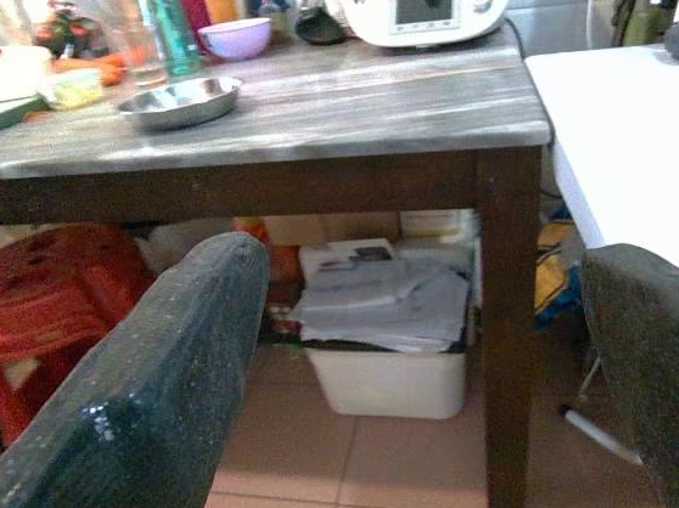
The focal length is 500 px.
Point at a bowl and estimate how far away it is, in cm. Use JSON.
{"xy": [239, 39], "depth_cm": 92.1}
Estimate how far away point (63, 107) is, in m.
0.765
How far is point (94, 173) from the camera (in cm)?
52.9
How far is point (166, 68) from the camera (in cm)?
84.3
